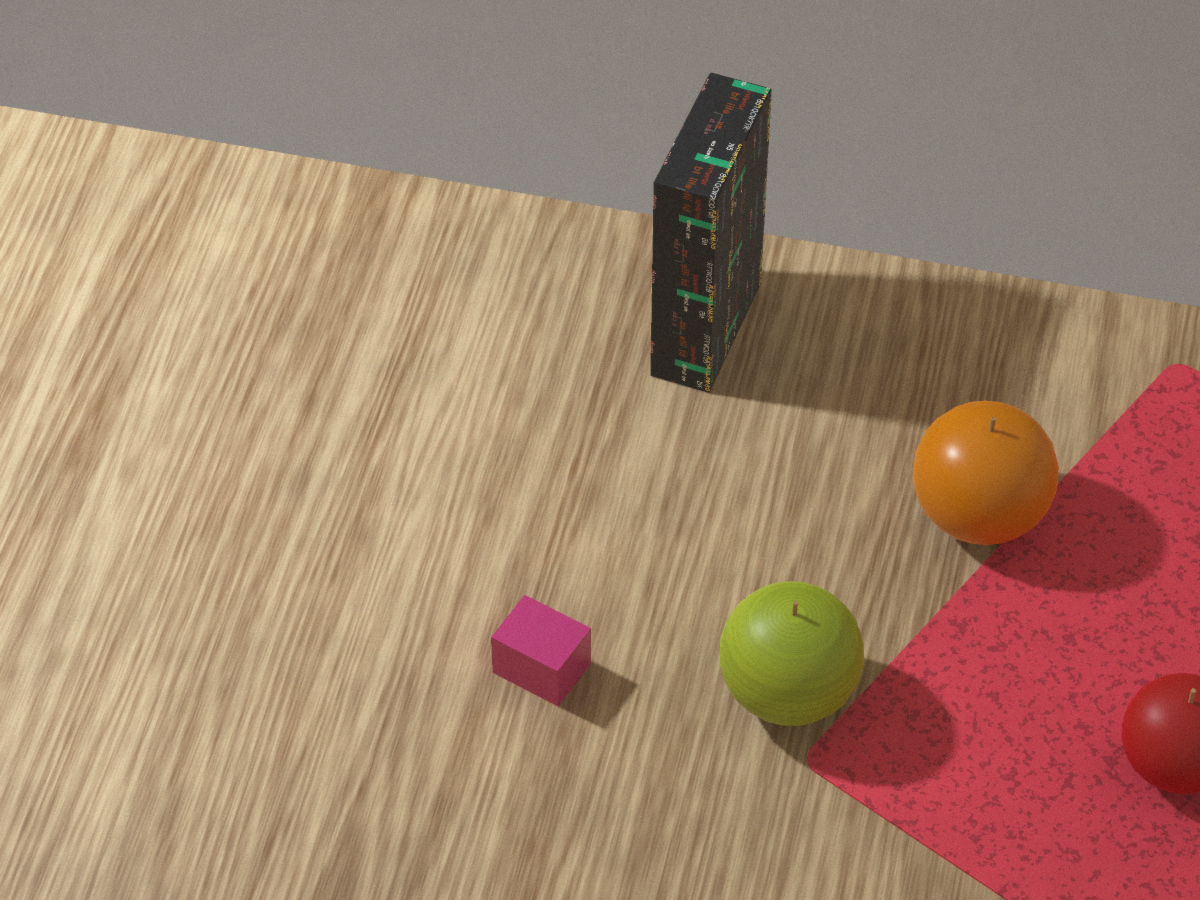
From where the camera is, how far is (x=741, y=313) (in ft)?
6.300

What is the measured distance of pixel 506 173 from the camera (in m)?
3.248

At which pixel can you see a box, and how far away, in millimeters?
(709, 231), 1792 millimeters

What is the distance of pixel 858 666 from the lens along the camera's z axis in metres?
1.721

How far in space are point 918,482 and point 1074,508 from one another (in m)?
0.102

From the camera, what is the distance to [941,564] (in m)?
1.820

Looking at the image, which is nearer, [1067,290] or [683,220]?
[683,220]

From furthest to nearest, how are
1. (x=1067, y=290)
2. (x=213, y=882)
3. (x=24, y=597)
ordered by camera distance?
(x=1067, y=290) > (x=24, y=597) > (x=213, y=882)

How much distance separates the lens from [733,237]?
72.39 inches

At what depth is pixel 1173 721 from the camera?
5.527ft

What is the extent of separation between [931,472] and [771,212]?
144.7cm

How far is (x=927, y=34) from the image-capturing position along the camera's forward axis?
11.062ft

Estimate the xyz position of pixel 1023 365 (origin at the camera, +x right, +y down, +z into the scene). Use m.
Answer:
(0.247, -0.049, 1.911)

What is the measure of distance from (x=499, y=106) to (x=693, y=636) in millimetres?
1590

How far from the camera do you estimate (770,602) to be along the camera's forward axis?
5.632 ft

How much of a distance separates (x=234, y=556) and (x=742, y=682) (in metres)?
0.306

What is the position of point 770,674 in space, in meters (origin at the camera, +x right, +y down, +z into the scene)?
(0.089, 0.117, 1.702)

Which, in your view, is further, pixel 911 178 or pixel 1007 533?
pixel 911 178
